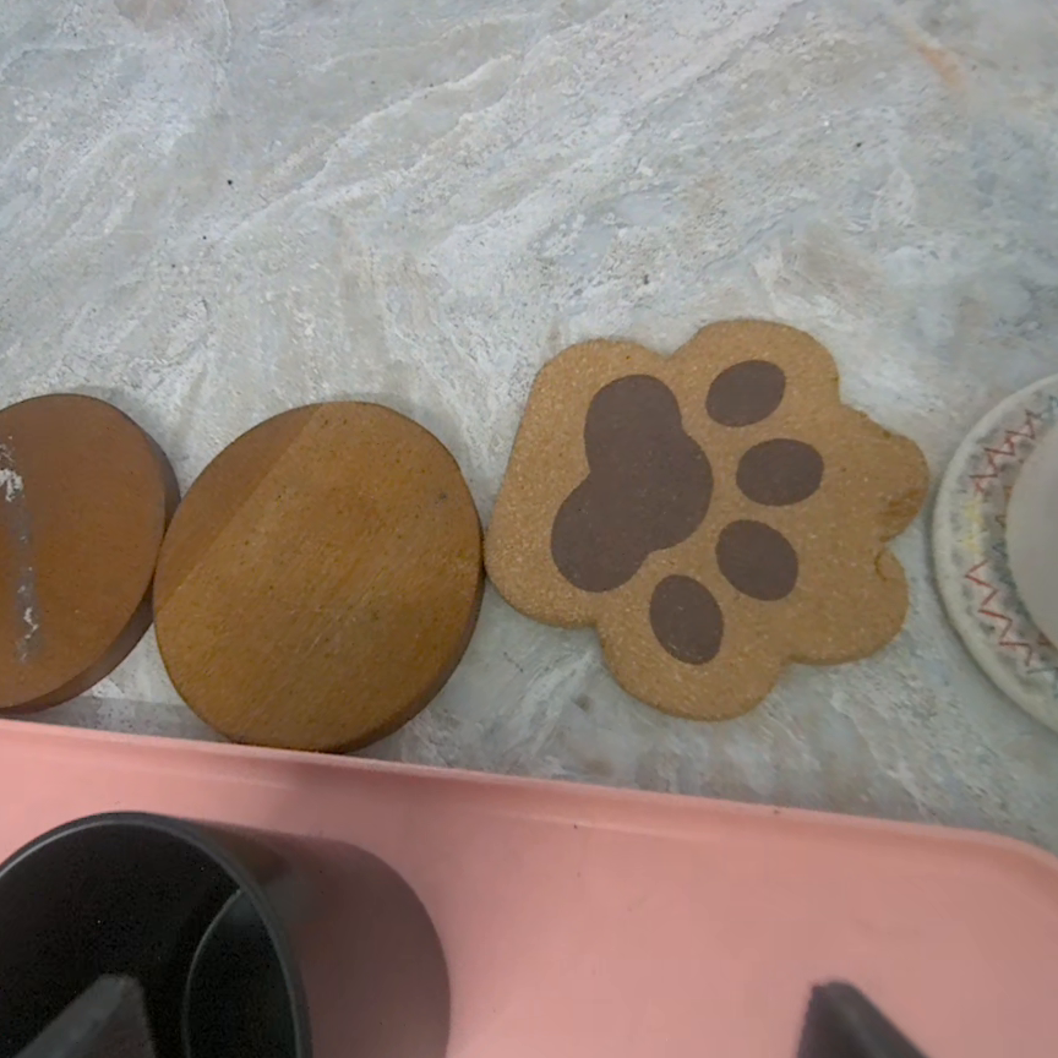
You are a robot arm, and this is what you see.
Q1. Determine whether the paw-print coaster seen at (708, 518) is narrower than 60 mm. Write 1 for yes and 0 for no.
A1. 0

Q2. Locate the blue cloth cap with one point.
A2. Blue cloth cap not found.

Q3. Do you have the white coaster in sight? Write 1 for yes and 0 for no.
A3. 1

